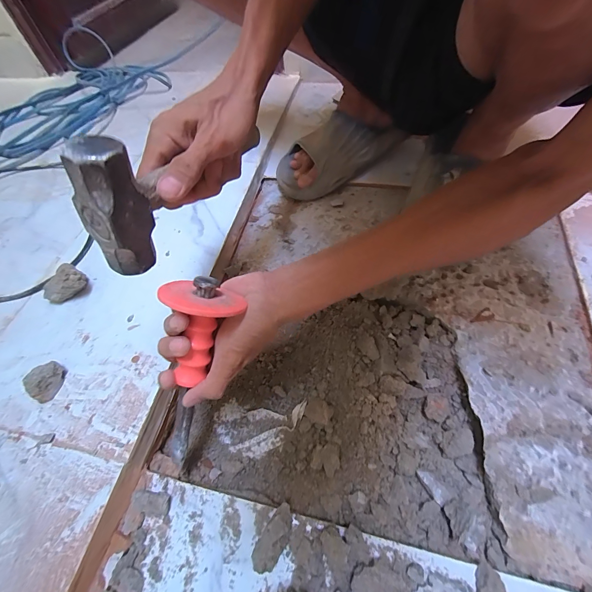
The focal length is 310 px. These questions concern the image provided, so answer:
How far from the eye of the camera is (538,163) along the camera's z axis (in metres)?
0.26

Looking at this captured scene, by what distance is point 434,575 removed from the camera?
27.0cm

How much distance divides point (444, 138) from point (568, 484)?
508mm

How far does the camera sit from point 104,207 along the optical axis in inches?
8.28

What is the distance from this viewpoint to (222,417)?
1.343ft

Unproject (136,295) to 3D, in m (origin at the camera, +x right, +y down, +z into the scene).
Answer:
(-0.223, -0.001, 0.431)

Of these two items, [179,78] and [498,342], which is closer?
[498,342]

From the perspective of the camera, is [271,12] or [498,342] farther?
[498,342]

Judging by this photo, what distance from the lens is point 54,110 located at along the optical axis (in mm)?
734

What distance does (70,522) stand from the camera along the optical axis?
0.29 m

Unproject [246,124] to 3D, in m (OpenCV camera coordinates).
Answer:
(-0.045, -0.158, 0.282)

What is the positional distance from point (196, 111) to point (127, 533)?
1.305 ft

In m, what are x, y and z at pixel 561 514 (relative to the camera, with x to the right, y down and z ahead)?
(0.254, 0.210, 0.295)

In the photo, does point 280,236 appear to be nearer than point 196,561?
No

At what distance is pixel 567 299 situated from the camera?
0.41 m

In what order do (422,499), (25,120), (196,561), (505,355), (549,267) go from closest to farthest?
(196,561)
(422,499)
(505,355)
(549,267)
(25,120)

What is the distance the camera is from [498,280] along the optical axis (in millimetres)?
439

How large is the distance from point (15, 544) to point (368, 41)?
0.69 meters

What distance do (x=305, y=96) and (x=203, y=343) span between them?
713 mm

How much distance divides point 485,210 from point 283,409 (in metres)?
0.32

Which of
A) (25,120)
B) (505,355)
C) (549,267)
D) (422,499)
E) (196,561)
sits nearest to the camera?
(196,561)

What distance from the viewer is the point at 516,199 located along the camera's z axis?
0.856ft

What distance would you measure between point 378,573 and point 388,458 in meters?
0.10
